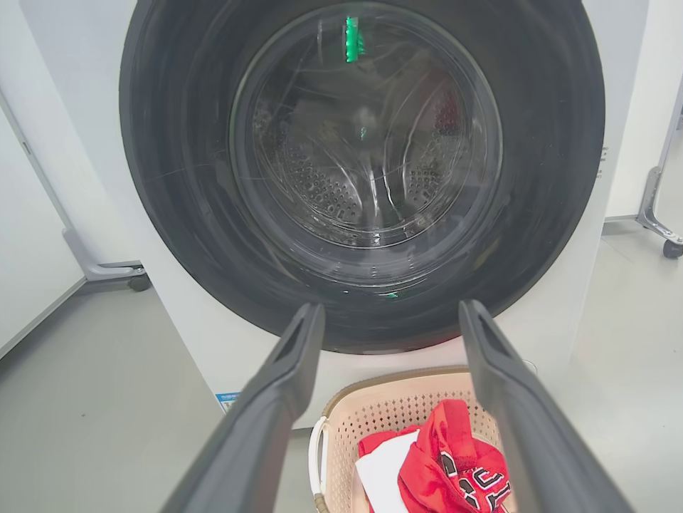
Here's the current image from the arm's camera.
Which is nearer to the camera, would you say: the spot at [331, 299] or the spot at [560, 181]? -> spot at [560, 181]
Which of the two, the spot at [427, 313] or the spot at [568, 97], is further from the camera? -> spot at [427, 313]
How far does the spot at [387, 24] lie from the point of view of this shot? I need it in mm. -> 354
